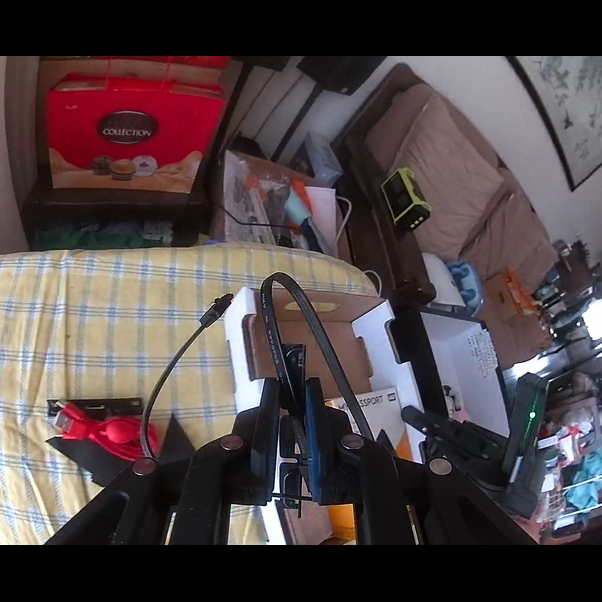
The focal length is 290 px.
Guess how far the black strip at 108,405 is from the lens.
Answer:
0.182 m from the camera.
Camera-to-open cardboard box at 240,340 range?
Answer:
The depth is 0.228 m.
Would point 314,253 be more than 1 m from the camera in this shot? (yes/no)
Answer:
no
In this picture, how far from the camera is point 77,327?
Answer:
Roughly 0.198 m from the viewpoint.
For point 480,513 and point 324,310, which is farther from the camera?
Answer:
I'd go with point 324,310.
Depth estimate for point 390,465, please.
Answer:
About 0.067 m.
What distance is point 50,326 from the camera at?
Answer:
0.182 m from the camera.
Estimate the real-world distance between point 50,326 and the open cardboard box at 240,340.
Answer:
0.182 m or so.
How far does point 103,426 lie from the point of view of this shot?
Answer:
It's about 0.162 m away.
